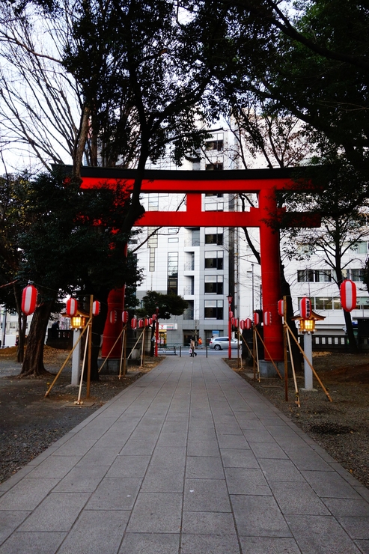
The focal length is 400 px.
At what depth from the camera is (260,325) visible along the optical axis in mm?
18406

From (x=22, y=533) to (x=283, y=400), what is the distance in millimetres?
7443

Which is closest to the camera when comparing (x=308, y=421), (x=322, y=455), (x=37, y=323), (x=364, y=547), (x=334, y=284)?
(x=364, y=547)

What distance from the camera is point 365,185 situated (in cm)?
1136

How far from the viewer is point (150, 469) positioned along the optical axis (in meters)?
4.45

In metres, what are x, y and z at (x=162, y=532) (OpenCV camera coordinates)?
(-0.17, 1.91, 2.99)

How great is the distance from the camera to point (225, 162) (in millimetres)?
30844

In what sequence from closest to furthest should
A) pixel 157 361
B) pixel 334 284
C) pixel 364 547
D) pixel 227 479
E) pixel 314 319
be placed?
pixel 364 547, pixel 227 479, pixel 314 319, pixel 157 361, pixel 334 284

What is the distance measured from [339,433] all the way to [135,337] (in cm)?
1561

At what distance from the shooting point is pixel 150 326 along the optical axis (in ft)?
93.9

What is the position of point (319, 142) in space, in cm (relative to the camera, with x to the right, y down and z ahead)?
(405, -402, 1196)

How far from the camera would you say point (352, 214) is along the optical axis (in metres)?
13.6

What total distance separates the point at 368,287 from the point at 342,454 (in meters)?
18.9

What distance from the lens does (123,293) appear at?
15.2m

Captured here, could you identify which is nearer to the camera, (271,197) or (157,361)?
(271,197)

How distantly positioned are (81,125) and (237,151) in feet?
28.8

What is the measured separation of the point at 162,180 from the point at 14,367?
9.98 m

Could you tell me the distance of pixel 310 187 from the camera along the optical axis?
42.5 ft

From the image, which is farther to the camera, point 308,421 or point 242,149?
point 242,149

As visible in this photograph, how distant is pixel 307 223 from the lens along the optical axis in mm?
13258

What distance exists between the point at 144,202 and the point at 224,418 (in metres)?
37.0

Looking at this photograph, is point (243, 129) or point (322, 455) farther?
point (243, 129)

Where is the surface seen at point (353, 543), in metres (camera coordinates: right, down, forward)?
(1.21, 1.92, 2.87)
